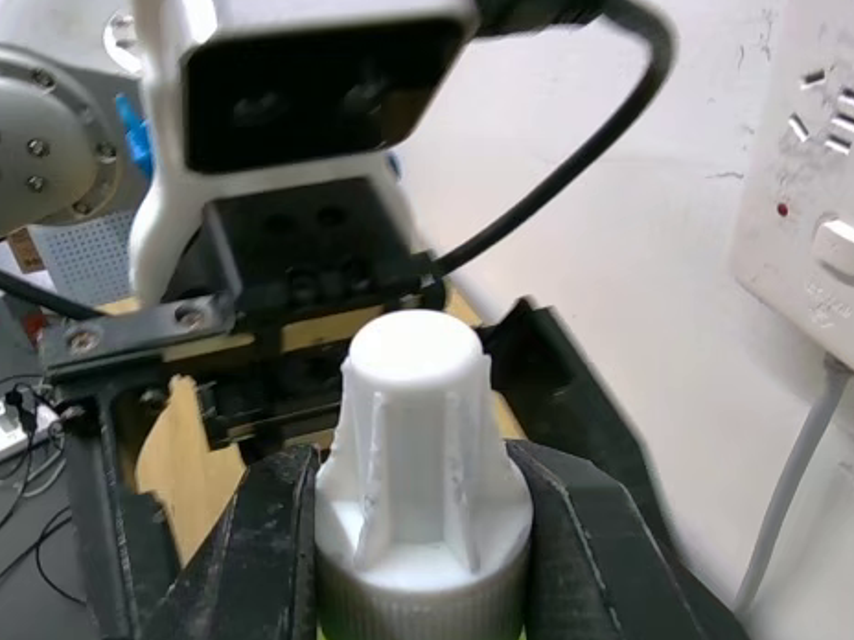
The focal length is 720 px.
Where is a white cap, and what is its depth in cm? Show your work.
Pixel: (422, 502)
Edge pixels: (317, 501), (529, 501)
Size in the image = 529 - 317 = 212 px
Actual size ~ 2.4 cm
Distance from the camera = focal length * actual size / size in the image = 720 * 2.4 / 212 = 8.2 cm
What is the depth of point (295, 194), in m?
0.142
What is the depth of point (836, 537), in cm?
33.0
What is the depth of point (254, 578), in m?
0.069
